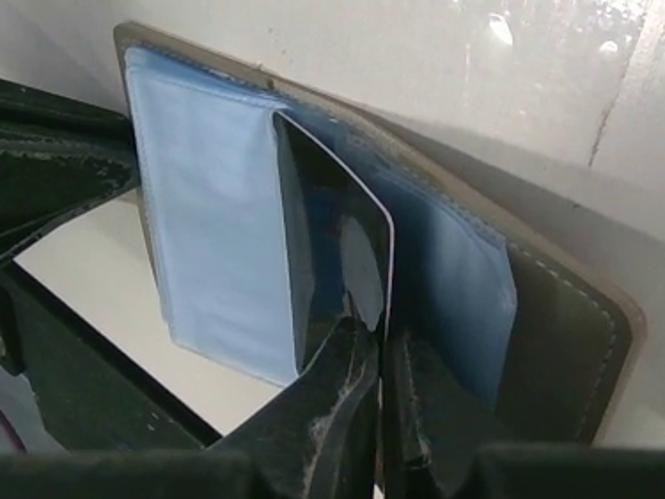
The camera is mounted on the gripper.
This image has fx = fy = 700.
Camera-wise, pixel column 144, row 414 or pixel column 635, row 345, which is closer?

pixel column 635, row 345

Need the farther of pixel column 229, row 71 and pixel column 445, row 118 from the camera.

pixel column 229, row 71

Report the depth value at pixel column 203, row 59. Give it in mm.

175 millimetres

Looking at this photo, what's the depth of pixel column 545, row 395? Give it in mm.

144 millimetres

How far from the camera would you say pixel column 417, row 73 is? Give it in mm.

134 millimetres

